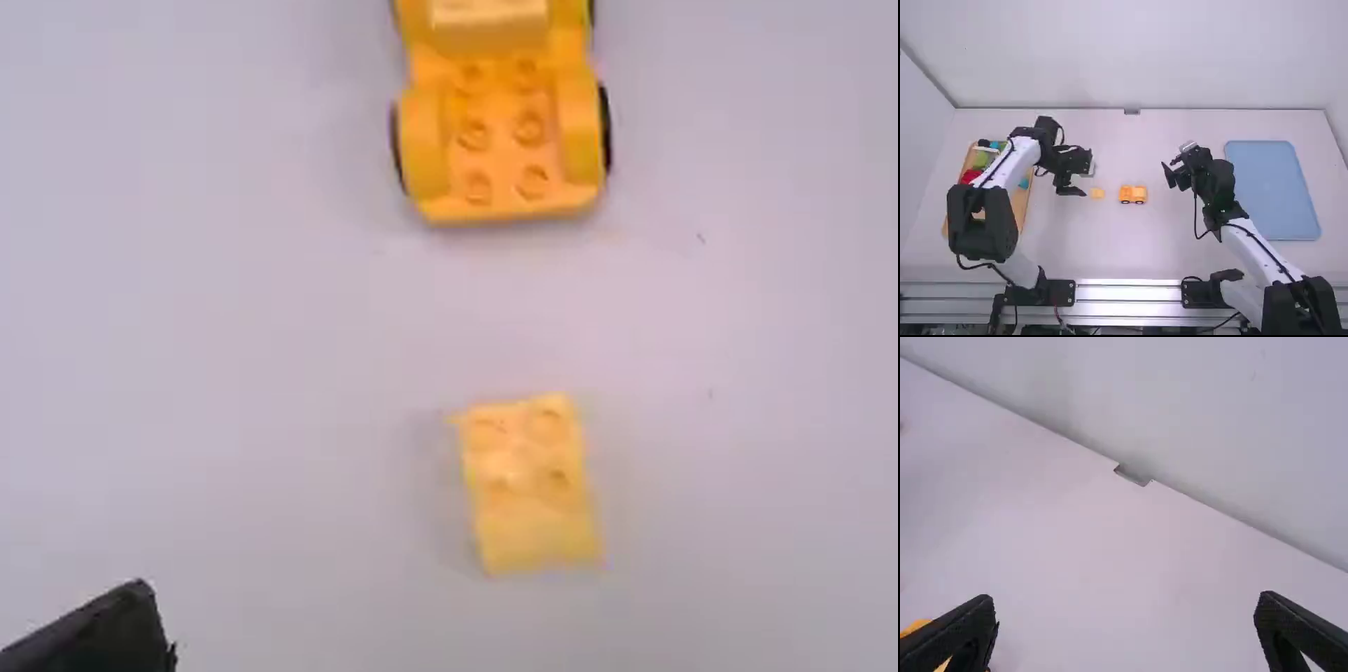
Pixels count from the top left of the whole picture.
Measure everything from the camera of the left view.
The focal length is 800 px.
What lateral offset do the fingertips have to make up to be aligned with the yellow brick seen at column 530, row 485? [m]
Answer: 0.006 m left
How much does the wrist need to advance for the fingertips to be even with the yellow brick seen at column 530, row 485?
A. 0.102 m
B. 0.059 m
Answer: A. 0.102 m
